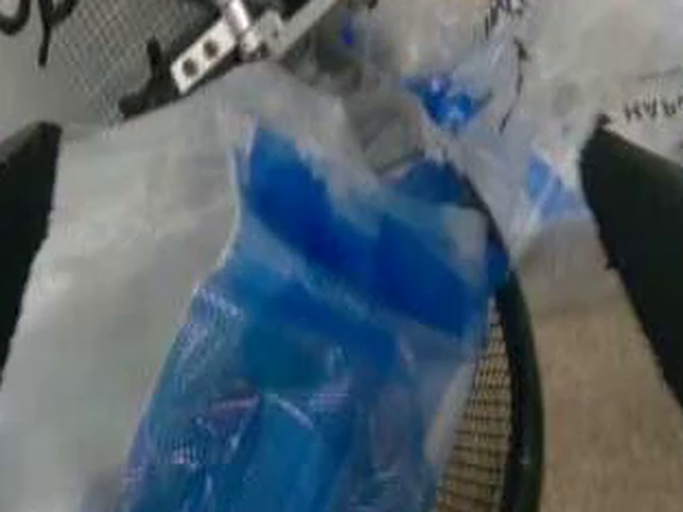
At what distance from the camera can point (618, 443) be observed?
559 mm

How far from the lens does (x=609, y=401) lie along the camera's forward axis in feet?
1.913

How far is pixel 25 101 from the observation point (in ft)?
0.856

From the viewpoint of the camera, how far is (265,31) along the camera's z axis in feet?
0.818

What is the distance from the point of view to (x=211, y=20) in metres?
0.270

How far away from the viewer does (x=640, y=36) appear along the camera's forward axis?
48.5cm

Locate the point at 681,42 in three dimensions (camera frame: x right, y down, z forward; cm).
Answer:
(22.0, -10.5, 48.2)

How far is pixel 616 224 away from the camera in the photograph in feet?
0.405

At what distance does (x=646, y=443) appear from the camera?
550mm

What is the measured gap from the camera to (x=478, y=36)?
0.726 metres
